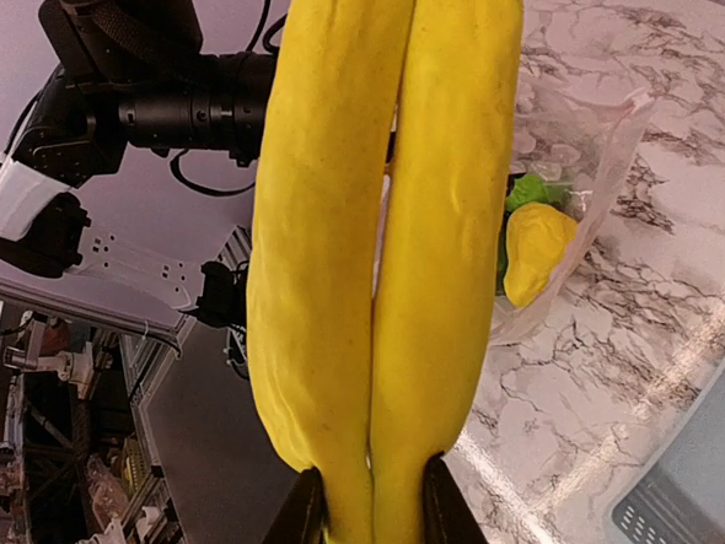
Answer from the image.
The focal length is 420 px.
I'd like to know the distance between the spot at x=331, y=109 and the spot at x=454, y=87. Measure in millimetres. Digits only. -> 28
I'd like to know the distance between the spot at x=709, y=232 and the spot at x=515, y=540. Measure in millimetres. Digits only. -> 353
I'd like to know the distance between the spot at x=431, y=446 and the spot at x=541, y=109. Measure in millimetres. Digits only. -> 490
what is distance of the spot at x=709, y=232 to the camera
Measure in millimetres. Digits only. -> 309
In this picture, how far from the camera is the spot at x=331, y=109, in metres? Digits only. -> 0.086
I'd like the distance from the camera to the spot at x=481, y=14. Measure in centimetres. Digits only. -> 8.4
